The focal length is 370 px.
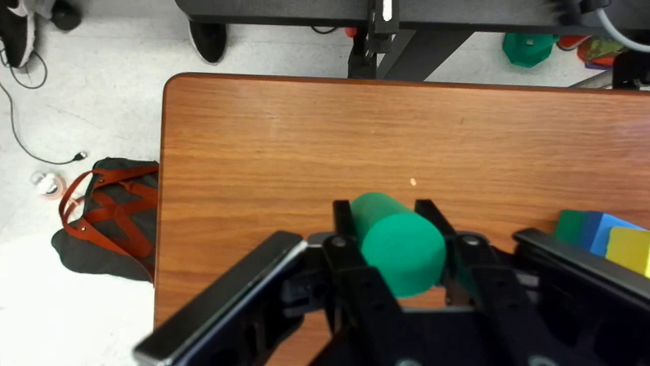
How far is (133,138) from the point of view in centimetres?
106.5

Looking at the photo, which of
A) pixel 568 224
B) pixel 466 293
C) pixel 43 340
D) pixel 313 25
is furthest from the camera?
pixel 43 340

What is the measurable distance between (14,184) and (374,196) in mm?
1274

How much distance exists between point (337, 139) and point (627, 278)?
0.211 metres

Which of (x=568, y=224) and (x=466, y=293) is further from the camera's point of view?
(x=568, y=224)

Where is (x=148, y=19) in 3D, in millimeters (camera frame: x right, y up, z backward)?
(-505, 467, -1055)

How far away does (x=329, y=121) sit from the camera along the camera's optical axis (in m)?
0.289

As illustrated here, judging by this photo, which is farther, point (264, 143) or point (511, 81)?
point (511, 81)

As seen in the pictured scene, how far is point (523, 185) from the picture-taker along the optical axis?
0.291 metres

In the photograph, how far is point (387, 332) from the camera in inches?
3.05

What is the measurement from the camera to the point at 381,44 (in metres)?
0.274

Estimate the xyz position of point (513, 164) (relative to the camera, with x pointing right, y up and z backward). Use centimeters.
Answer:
(14.6, 1.5, -29.1)

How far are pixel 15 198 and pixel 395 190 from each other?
1217 mm

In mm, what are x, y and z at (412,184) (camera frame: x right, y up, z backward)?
(67, 0, -290)

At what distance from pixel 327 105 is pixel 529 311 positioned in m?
0.227

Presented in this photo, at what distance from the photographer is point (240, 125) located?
0.945ft

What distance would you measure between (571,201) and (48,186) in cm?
123.6

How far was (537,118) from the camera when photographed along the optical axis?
291 millimetres

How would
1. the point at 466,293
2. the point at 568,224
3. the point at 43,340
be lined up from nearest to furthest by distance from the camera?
the point at 466,293, the point at 568,224, the point at 43,340

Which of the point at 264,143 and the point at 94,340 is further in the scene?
the point at 94,340

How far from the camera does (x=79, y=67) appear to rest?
3.472ft

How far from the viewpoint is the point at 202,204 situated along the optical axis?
289mm

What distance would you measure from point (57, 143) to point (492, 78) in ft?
4.130
